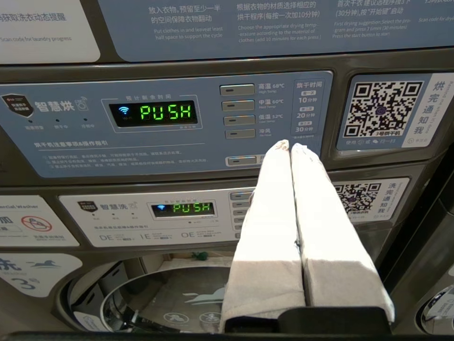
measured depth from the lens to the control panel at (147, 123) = 26.9 centimetres.
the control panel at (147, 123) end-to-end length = 28.0 centimetres.
